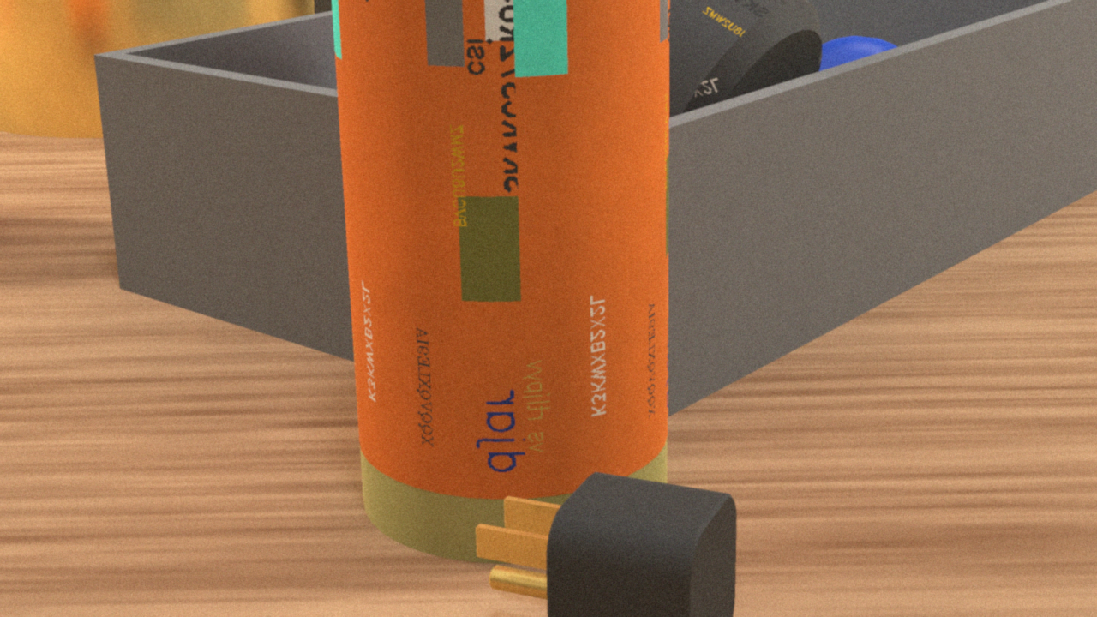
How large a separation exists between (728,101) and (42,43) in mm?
400

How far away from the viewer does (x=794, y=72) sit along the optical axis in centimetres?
48.5

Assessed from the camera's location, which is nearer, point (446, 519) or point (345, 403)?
point (446, 519)

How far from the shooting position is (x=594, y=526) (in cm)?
29.6

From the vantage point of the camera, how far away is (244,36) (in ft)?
1.765

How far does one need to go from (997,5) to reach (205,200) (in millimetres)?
314

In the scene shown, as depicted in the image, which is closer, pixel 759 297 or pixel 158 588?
pixel 158 588

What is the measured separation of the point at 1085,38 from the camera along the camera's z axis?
1.898 feet

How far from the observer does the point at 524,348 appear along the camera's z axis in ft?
1.090

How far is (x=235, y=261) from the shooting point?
0.485m

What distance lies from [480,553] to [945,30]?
398 mm

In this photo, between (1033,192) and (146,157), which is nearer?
(146,157)

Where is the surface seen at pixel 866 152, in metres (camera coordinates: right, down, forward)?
(0.091, -0.044, 0.473)

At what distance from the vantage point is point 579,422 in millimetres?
341

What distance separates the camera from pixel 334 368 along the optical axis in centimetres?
45.7

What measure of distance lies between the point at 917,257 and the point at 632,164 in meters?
0.205

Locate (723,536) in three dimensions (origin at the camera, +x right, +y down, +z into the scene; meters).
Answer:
(0.032, 0.042, 0.305)
